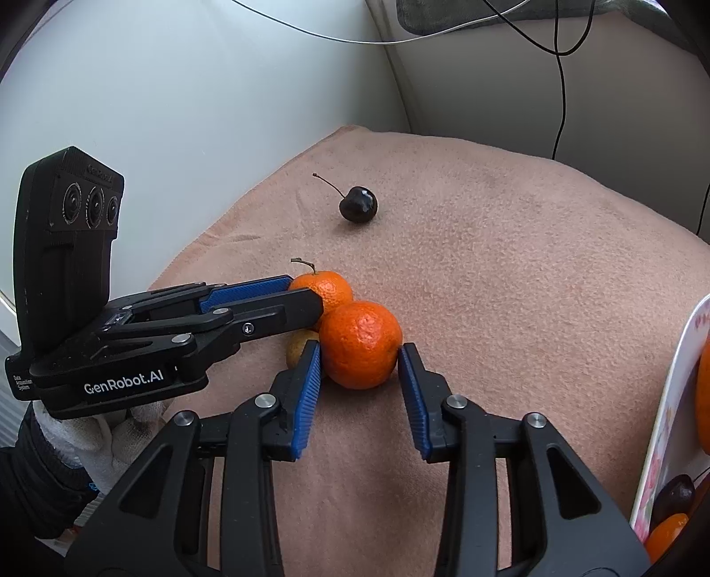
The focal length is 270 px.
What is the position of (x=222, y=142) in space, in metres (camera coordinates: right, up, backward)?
(-0.150, 0.153, -0.248)

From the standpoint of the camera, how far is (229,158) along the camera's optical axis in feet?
0.863

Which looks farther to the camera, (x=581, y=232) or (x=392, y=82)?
(x=392, y=82)

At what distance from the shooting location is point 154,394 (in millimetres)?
64

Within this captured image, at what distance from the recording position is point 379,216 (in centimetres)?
20.2

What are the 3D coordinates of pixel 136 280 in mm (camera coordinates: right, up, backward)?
(-249, 0, -233)

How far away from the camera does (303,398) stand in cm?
8.2

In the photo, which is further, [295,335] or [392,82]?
[392,82]

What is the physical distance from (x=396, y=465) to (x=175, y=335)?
0.103 m

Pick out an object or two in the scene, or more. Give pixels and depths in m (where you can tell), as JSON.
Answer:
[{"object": "stemless mandarin", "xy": [360, 344], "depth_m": 0.107}, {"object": "dark cherry", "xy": [675, 493]}]

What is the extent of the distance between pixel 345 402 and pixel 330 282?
0.208ft

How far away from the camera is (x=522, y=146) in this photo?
0.294m

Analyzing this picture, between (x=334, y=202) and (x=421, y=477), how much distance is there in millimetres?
216

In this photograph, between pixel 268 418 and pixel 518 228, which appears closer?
pixel 268 418

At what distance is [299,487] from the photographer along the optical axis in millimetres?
101

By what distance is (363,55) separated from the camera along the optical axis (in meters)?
0.306

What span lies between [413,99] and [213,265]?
0.396m

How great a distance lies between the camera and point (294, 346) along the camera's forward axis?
133 millimetres
